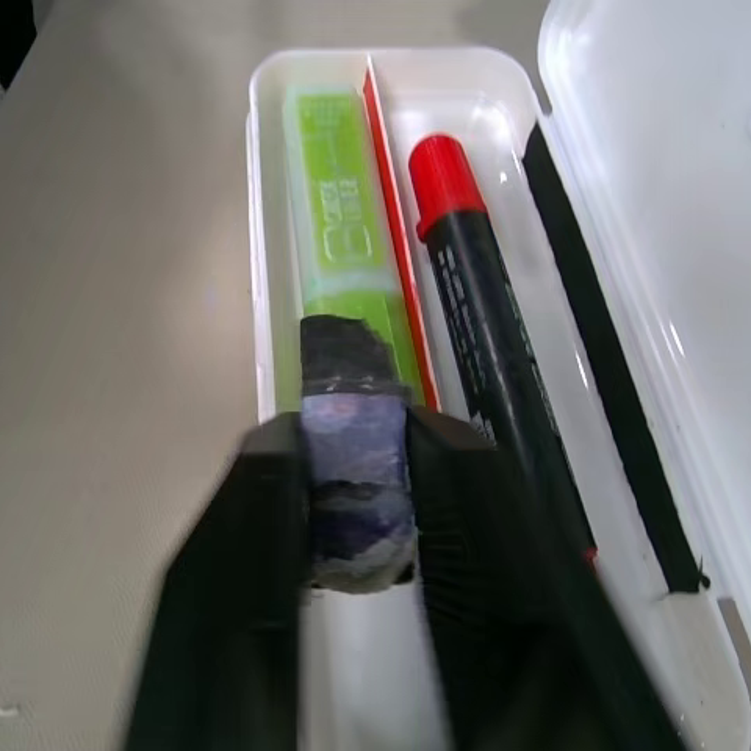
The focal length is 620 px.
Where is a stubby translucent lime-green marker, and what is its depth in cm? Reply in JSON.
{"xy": [348, 269], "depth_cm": 15.9}
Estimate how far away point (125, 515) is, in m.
0.158
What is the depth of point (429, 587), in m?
0.084
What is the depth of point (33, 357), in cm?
17.9
